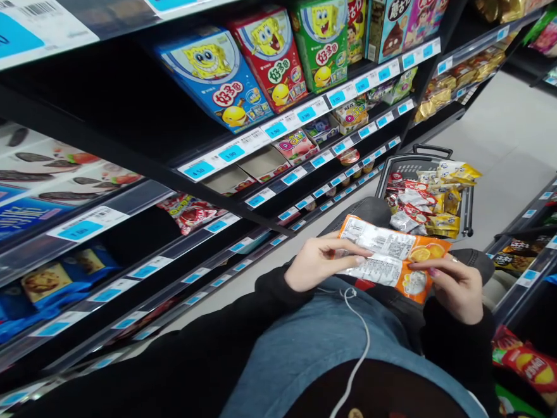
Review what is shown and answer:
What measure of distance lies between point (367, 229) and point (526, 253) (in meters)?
1.087

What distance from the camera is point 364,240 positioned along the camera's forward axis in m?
0.239

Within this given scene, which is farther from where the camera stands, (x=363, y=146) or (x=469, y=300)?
(x=363, y=146)

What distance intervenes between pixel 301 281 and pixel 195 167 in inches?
12.90

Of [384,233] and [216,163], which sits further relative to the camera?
[216,163]

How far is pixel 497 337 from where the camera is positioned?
39.6cm

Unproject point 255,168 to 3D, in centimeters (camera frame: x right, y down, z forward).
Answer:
(-5.9, -15.4, 65.2)

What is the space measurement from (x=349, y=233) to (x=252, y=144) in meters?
0.303

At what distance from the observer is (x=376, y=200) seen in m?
0.521

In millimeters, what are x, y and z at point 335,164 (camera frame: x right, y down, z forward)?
(236, -258, 865)

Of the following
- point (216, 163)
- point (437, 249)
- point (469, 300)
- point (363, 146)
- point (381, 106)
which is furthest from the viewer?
point (363, 146)

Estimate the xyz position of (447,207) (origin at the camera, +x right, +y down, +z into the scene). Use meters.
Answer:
(0.639, -0.010, 0.629)

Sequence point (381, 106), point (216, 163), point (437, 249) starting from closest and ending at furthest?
point (437, 249)
point (216, 163)
point (381, 106)

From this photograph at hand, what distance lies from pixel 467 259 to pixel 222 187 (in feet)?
2.351

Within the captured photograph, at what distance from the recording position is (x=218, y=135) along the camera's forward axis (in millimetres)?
419

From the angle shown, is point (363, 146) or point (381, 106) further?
point (363, 146)

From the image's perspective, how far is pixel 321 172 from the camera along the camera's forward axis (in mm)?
885

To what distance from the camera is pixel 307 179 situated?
2.844 feet

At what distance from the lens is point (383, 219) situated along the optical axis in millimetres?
511

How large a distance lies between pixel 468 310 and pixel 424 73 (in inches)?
32.75

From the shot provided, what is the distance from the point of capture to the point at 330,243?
9.53 inches

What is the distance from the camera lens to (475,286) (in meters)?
0.169

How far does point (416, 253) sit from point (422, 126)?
1135 millimetres
